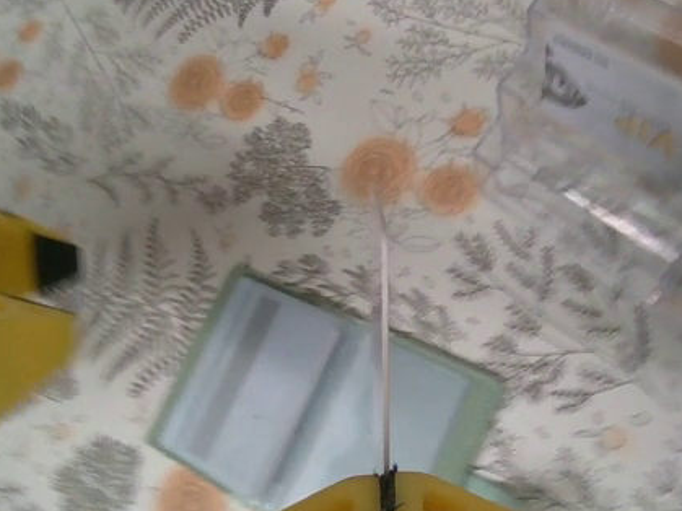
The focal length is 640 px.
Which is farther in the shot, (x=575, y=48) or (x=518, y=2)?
(x=518, y=2)

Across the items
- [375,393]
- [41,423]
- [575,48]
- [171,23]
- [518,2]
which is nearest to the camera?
[575,48]

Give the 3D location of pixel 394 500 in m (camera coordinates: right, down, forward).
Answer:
(0.007, 0.031, 0.081)

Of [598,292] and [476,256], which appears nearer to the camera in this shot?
[598,292]

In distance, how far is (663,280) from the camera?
0.876 ft

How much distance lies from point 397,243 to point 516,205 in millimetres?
61

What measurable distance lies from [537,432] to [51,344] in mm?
193

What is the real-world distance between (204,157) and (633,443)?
279 mm

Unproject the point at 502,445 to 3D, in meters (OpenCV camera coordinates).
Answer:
(0.070, 0.082, 0.270)

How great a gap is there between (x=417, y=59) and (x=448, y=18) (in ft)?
0.095

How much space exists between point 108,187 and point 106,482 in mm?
178

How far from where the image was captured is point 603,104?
0.823 ft

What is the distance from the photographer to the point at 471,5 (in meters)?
0.349

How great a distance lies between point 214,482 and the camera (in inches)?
12.29

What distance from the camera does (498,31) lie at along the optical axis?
33.8 centimetres

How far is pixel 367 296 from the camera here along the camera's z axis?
31.8cm

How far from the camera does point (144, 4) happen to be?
453 millimetres

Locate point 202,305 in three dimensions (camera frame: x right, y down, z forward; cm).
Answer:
(-7.6, 2.7, 35.4)

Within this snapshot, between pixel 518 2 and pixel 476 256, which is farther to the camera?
pixel 518 2

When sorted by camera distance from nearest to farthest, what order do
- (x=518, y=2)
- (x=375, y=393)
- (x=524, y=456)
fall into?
(x=524, y=456), (x=375, y=393), (x=518, y=2)

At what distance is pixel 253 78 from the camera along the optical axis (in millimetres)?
393

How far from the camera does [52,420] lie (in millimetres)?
368

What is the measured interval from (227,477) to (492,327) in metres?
0.145
